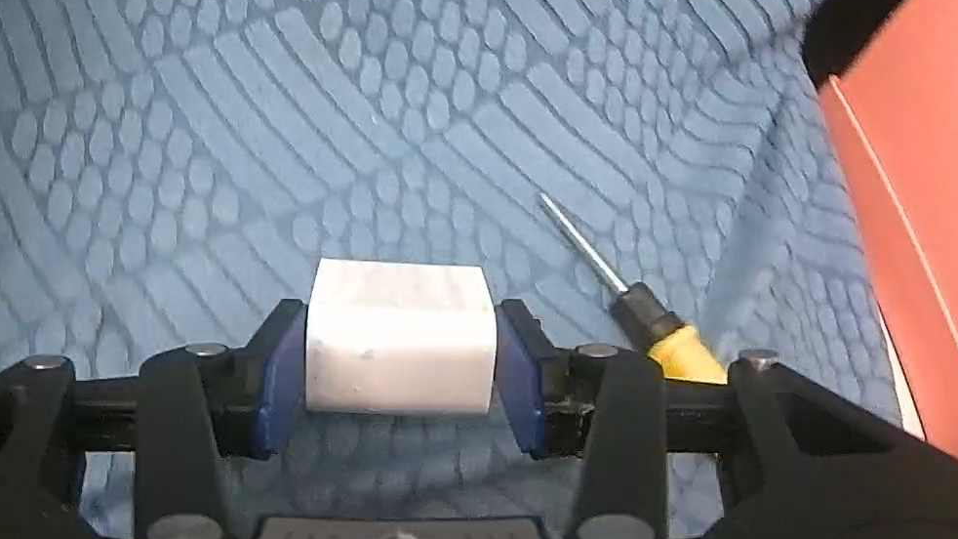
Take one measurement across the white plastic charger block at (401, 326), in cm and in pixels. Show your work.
Actual size ≈ 3.0 cm
Endpoints: (397, 413), (404, 263)
Size in the image = √((404 - 397)² + (413 - 263)²) = 150 px
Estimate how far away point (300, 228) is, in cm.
17.9
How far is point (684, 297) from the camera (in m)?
0.211
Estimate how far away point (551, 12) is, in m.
0.264
